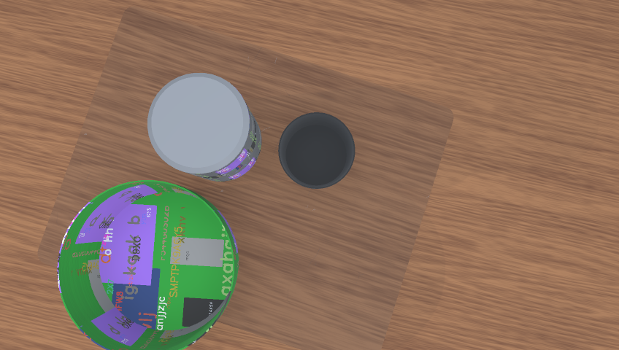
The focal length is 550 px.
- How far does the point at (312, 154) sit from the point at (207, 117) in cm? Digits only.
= 12.9
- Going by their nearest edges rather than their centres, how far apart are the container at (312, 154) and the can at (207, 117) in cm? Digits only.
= 1.8
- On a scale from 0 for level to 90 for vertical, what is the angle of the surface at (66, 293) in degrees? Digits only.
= 89
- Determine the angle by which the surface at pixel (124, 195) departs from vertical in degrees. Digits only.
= 6
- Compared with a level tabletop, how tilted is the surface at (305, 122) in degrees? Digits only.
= 84
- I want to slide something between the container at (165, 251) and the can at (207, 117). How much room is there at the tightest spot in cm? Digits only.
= 1.2
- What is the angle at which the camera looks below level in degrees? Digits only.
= 86
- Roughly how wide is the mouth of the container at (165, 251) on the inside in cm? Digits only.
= 13.5
